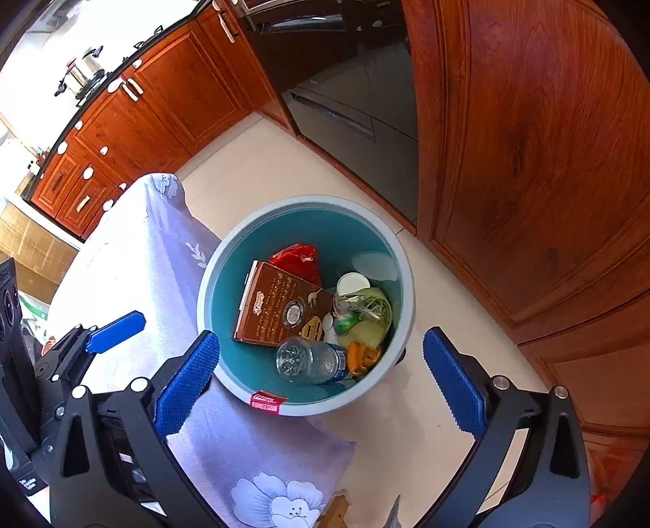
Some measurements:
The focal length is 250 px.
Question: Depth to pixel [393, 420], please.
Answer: 50.5 centimeters.

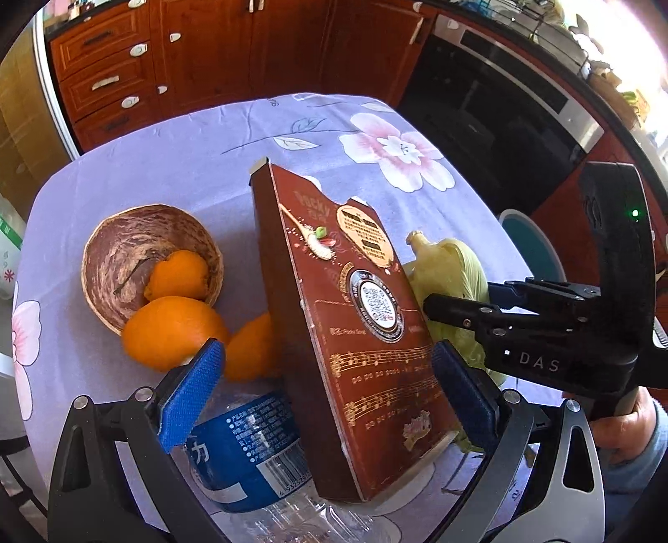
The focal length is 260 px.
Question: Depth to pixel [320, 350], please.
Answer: 9.0 centimeters.

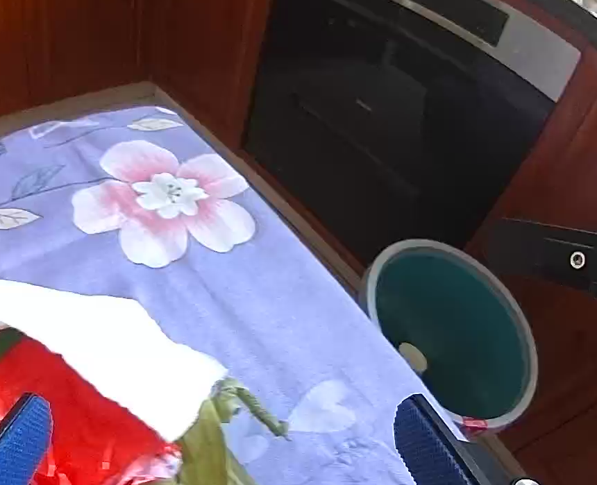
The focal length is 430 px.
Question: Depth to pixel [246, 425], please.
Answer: 24.1 centimeters.

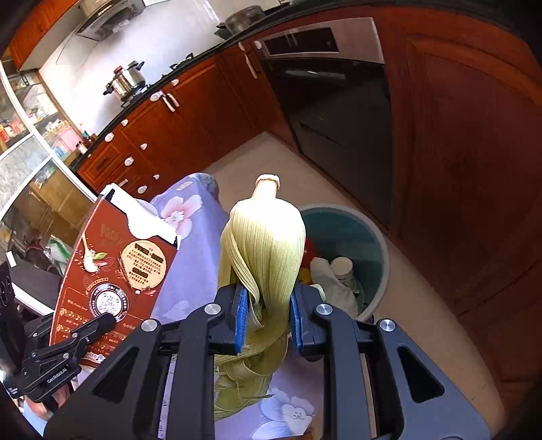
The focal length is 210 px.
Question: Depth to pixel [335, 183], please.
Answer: 82.6 centimeters.

